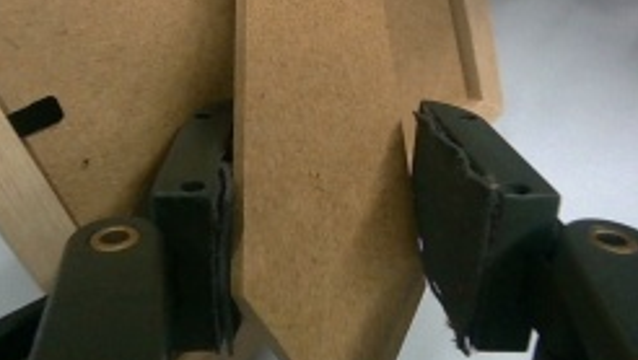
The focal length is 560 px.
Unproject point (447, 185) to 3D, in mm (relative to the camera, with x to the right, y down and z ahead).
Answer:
(20, 1, 89)

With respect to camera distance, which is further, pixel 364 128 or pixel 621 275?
pixel 364 128

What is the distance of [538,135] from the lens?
181 mm

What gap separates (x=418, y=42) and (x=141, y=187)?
9.2 cm

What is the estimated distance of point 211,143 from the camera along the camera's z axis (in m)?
0.086

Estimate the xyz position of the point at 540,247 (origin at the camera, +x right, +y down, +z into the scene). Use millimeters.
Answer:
(29, 9, 77)

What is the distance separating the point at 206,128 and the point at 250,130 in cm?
1.4

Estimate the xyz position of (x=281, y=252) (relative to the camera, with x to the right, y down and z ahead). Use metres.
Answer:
(-0.005, 0.010, 0.078)

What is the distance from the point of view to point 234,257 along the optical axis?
7.4 centimetres

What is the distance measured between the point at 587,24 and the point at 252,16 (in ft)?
0.556

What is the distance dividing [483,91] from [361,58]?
8.3 centimetres

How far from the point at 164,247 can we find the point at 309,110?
1.31 inches

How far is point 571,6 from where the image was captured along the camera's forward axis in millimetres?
216

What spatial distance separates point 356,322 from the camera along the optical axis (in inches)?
3.39

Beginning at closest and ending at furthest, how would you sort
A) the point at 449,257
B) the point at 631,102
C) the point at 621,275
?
the point at 621,275 → the point at 449,257 → the point at 631,102

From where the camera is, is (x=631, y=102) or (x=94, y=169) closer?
(x=94, y=169)

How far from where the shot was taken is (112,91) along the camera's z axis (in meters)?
0.104

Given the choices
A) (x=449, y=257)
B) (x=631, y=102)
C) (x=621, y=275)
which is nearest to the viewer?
(x=621, y=275)

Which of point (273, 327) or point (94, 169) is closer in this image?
point (273, 327)

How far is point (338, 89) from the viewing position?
3.81 inches

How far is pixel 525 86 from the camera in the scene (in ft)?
0.624

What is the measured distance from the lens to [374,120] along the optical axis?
101 mm
